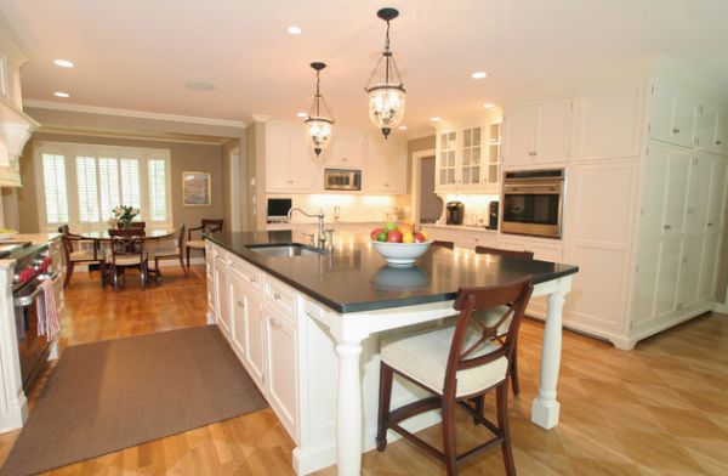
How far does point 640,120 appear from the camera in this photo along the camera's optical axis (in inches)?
128

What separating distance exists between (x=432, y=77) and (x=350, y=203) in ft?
11.1

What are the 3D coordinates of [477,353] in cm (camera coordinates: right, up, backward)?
(51, -52, -171)

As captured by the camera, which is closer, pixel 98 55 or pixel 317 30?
pixel 317 30

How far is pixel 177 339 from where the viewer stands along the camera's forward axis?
356 cm

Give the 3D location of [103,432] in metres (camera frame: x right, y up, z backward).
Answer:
(-1.47, -1.10, -2.14)

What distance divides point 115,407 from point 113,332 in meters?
1.65

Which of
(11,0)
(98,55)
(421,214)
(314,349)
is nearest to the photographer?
(314,349)

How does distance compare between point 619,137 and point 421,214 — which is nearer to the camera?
point 619,137

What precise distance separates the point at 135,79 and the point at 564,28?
152 inches

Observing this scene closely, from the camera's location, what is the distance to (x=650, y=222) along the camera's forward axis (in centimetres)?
347

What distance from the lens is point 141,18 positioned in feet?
8.38

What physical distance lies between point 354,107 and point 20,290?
3816 mm

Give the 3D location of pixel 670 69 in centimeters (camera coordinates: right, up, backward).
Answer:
(263, 145, -326)

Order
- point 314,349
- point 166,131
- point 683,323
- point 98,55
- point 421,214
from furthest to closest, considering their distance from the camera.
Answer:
point 421,214 > point 166,131 > point 683,323 > point 98,55 > point 314,349

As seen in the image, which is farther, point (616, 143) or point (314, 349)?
point (616, 143)

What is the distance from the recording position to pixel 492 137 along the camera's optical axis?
493cm

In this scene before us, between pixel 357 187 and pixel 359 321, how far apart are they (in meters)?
5.21

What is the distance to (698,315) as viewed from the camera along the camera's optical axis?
4363mm

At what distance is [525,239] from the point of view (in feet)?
13.9

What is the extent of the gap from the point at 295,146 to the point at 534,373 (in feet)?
14.8

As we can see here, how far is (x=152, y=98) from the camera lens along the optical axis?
4500 millimetres

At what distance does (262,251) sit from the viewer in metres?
3.11
